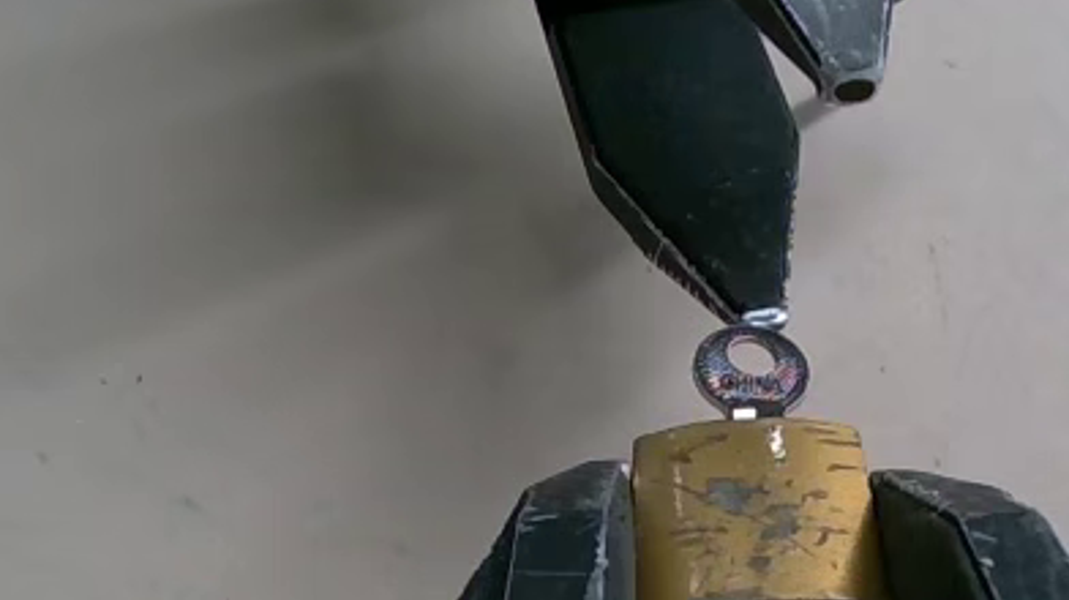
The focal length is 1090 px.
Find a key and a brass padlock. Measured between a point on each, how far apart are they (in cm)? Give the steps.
Key: at (751, 377), depth ≈ 12.6 cm
Brass padlock: at (751, 505), depth ≈ 10.1 cm
Offset in the image plane ≈ 1.4 cm
Depth offset = 12.6 - 10.1 = 2.5 cm
Straight-line distance = √(offset in the image plane² + depth offset²) = √(1.4² + 2.5²) = 2.9 cm
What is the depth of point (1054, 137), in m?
0.311
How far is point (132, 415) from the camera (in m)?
0.155
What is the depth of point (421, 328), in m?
0.186
